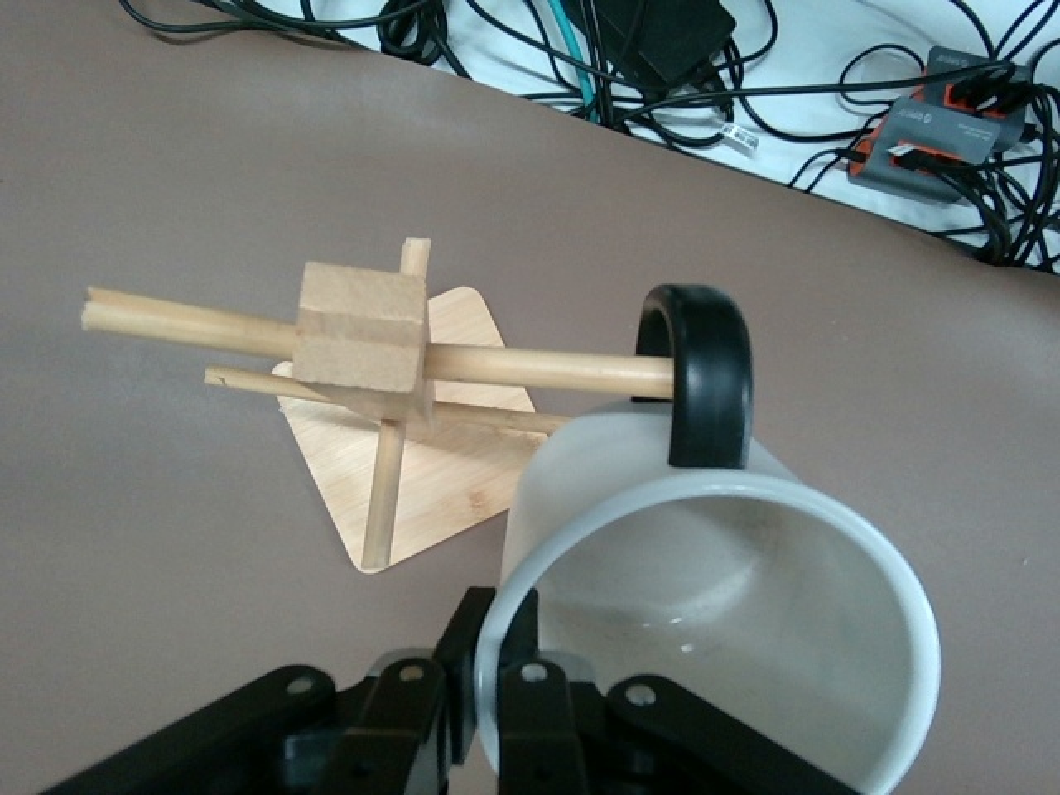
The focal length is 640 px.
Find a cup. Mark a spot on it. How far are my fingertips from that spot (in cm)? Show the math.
Where the fingertips would meet: pixel (495, 647), depth ≈ 16.4 cm
Cup: pixel (726, 580), depth ≈ 18.9 cm
Ahead = object depth - fingertip depth = 18.9 - 16.4 = 2.5 cm
Right of the fingertips ≈ 6.7 cm
Down from the fingertips ≈ -1.0 cm
Straight-line distance = √(ahead² + right² + down²) = √(2.5² + 6.7² + (-1.0)²) = 7.2 cm
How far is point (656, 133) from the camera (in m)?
0.523
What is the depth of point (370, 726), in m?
0.097
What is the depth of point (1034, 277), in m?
0.553
